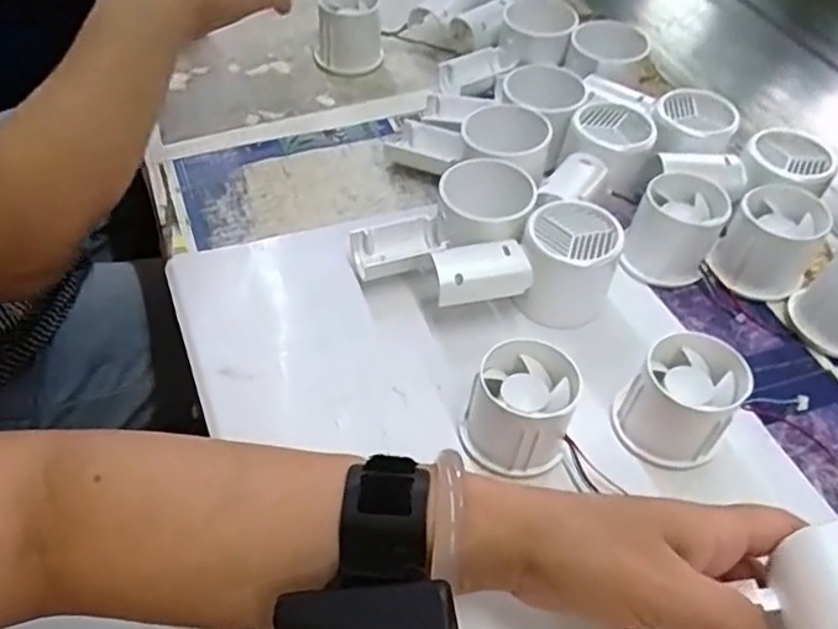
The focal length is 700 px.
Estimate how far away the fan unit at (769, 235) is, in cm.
44.2
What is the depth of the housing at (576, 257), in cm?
42.4
